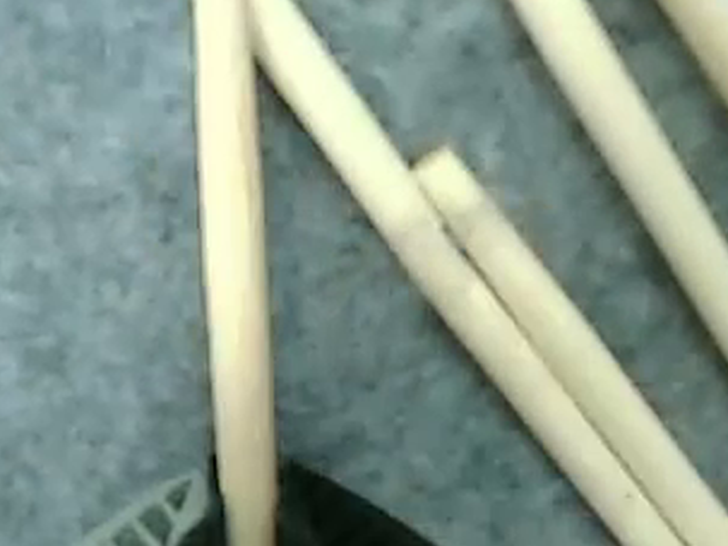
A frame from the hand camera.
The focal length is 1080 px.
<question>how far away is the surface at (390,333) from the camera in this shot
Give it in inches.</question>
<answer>4.3</answer>
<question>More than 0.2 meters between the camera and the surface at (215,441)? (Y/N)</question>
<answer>N</answer>
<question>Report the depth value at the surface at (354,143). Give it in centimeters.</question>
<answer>10.0</answer>
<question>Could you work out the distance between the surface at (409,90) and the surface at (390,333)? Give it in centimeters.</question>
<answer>2.4</answer>
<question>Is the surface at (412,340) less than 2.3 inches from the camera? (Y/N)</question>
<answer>N</answer>
